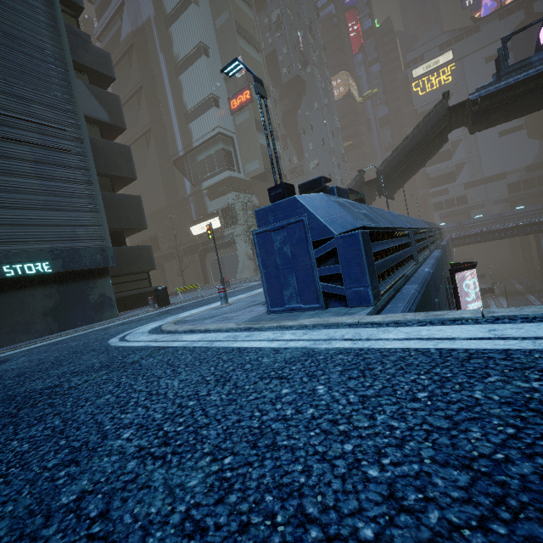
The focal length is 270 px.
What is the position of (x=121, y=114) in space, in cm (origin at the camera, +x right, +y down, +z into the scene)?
(-884, -929, 1603)

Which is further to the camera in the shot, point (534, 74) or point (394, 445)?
point (534, 74)

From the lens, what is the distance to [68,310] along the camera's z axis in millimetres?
10133

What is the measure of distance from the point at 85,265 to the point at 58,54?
8653 millimetres

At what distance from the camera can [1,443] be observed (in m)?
2.07

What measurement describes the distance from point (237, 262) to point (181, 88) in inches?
908

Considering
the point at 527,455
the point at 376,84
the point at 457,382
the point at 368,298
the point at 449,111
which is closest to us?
the point at 527,455

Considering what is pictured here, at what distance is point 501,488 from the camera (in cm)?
95

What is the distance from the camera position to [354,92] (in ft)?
236

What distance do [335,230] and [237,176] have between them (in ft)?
98.5

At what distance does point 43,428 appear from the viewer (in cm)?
218

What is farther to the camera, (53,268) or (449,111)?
(449,111)

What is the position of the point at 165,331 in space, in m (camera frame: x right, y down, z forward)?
(-2.24, 1.27, 5.76)

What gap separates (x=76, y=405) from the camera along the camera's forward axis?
2.52 metres

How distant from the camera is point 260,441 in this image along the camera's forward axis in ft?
4.82

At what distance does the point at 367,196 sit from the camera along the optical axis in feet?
80.6

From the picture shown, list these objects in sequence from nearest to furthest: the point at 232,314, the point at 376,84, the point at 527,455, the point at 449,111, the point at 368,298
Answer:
the point at 527,455
the point at 368,298
the point at 232,314
the point at 449,111
the point at 376,84

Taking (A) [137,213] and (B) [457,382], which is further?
(A) [137,213]

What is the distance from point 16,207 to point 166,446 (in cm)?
1147

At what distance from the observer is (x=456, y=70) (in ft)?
226

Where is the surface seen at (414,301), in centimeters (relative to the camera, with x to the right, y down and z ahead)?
(254, 53, 482)

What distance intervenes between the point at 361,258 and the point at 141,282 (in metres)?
14.9

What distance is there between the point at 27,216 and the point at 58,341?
486 centimetres
